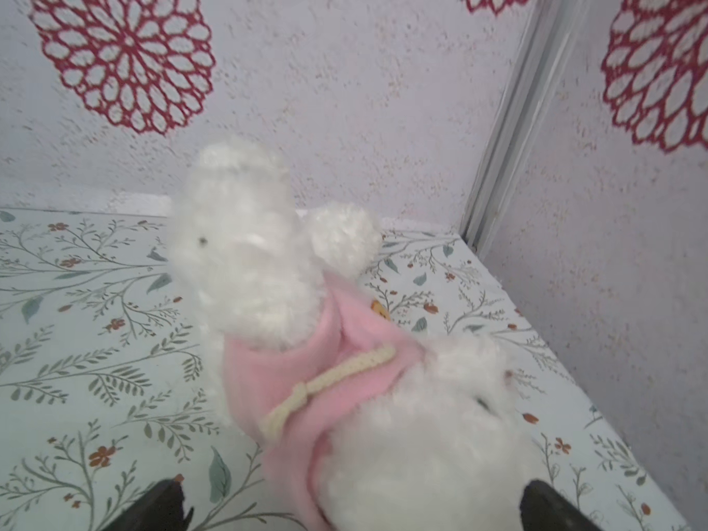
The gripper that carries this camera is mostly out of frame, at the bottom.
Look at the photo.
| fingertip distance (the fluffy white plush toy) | 2.6 cm. |
